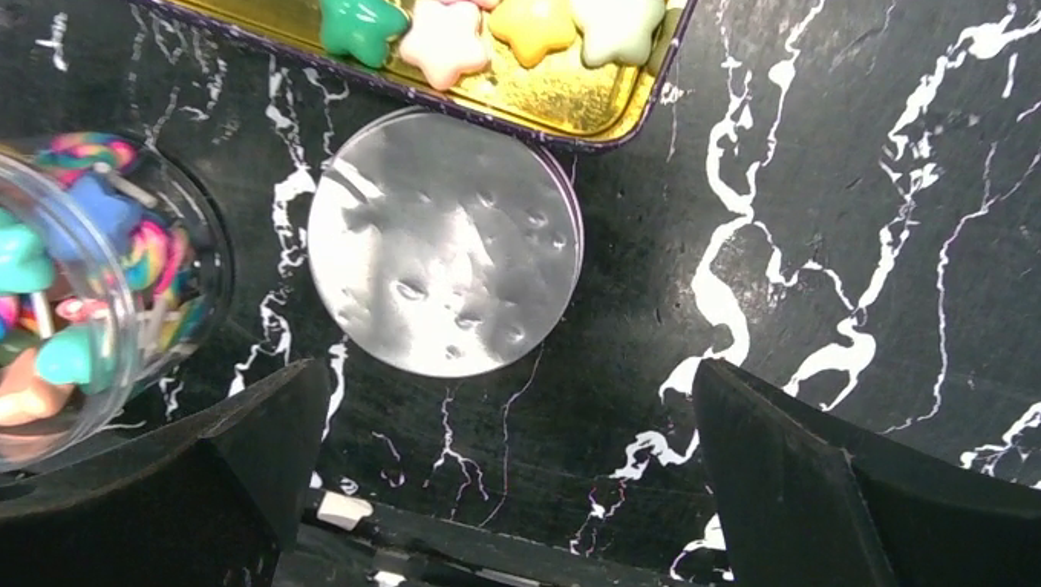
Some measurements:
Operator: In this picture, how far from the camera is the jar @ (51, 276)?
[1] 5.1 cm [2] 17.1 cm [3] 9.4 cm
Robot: [2] 17.1 cm
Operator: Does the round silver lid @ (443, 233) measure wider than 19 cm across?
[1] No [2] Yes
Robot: [1] No
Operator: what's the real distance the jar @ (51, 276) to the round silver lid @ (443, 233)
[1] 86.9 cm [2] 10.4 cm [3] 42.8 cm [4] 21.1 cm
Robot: [2] 10.4 cm
